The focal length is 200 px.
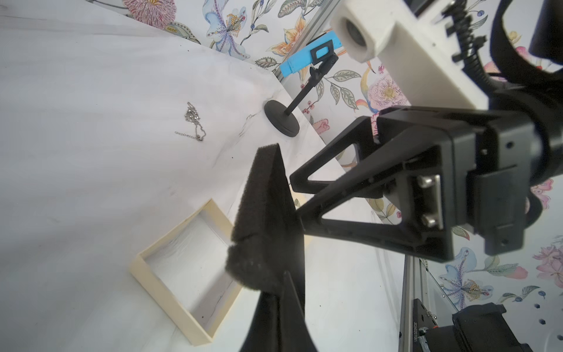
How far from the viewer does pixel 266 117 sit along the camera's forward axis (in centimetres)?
49.0

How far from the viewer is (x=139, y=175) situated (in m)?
0.214

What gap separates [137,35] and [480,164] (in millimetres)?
480

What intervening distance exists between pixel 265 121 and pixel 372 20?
38.1 centimetres

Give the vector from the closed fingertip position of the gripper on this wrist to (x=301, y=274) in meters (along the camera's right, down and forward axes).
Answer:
(0.013, 0.007, 0.023)

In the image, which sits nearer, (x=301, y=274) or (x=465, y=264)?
(x=301, y=274)

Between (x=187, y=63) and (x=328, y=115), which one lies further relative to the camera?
(x=328, y=115)

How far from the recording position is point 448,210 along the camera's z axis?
8.6 cm

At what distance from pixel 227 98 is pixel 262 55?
319 millimetres

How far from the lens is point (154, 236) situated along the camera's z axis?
191 millimetres

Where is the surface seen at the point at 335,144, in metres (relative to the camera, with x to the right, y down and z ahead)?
(0.043, -0.019, 0.149)

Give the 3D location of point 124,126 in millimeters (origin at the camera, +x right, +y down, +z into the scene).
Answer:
(-184, -50, 235)

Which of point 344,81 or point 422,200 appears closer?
point 422,200

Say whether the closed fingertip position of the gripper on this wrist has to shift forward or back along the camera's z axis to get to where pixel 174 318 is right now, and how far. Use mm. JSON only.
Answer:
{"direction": "forward", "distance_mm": 67}

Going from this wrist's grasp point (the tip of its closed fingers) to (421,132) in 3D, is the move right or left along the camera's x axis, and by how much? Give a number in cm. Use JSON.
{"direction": "right", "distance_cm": 6.7}

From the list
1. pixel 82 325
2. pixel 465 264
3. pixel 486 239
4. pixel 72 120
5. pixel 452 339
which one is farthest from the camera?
pixel 465 264

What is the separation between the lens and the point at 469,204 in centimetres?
8.6

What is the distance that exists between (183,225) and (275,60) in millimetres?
663

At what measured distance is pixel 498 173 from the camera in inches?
3.14

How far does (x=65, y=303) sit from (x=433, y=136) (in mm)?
240

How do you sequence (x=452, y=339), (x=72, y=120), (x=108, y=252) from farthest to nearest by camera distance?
(x=452, y=339), (x=72, y=120), (x=108, y=252)

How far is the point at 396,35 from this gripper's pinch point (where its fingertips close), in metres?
0.132

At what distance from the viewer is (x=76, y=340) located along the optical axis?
13.0 cm

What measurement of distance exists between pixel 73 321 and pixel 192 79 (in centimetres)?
35.8

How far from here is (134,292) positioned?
0.160m

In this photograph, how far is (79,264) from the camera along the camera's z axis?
149mm

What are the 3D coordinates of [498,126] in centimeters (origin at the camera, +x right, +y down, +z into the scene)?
(8.9, -1.7, 8.0)
